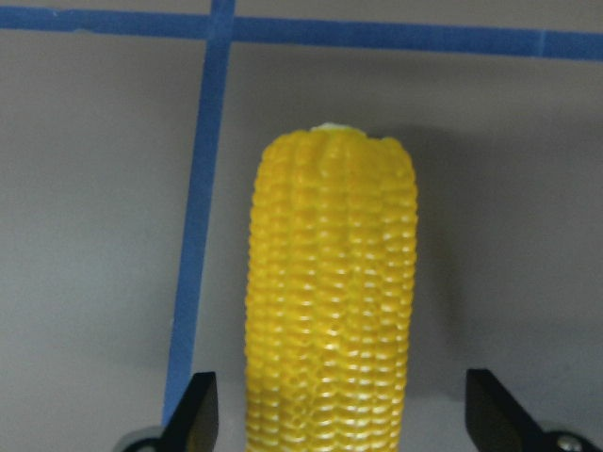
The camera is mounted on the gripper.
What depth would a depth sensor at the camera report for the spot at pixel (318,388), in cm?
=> 11.7 centimetres
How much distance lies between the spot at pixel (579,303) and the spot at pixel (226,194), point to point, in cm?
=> 13.2 centimetres
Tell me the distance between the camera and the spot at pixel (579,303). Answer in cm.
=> 14.8 centimetres
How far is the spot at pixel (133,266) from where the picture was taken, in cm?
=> 17.5 centimetres
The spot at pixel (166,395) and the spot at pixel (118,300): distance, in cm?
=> 4.3 centimetres
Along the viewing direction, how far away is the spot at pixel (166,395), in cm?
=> 17.3 centimetres
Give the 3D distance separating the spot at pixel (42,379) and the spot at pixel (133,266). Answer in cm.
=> 6.4 centimetres
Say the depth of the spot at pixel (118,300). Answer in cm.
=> 17.6 centimetres
